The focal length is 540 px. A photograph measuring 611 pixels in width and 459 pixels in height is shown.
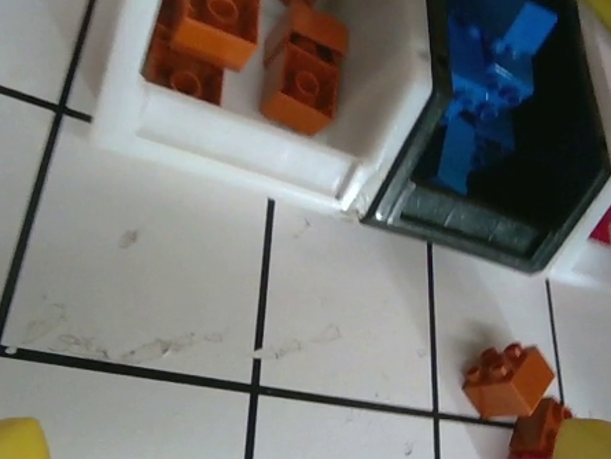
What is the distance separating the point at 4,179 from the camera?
20.2 cm

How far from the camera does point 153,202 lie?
9.05 inches

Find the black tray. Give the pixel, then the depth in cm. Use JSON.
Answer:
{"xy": [464, 217], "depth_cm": 26.9}

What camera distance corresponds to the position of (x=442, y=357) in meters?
0.283

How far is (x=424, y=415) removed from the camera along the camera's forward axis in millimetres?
265

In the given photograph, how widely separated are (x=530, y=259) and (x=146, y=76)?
21.4 cm

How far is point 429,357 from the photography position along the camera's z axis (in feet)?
0.913

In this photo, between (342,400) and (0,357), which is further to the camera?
(342,400)

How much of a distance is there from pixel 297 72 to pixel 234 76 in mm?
33

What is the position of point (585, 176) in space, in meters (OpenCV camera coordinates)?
(0.144, -0.027, 0.283)

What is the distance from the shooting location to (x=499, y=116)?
325 millimetres

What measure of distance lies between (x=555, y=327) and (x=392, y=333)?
13.2cm

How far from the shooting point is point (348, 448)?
23.7 cm

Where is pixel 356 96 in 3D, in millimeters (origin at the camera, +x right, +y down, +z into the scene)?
(24, -62, 258)

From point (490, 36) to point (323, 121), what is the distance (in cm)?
8.9

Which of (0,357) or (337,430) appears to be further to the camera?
(337,430)

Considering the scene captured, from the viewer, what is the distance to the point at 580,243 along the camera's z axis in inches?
11.68
